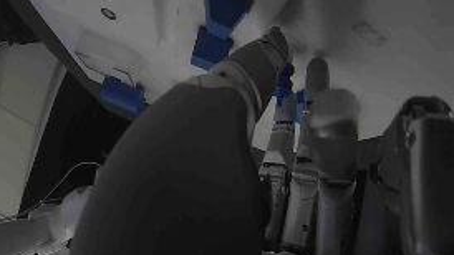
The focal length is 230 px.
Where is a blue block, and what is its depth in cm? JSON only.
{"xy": [224, 9], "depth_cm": 9.9}
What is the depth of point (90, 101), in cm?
152.2
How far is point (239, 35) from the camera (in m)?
0.133
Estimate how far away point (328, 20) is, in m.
0.111
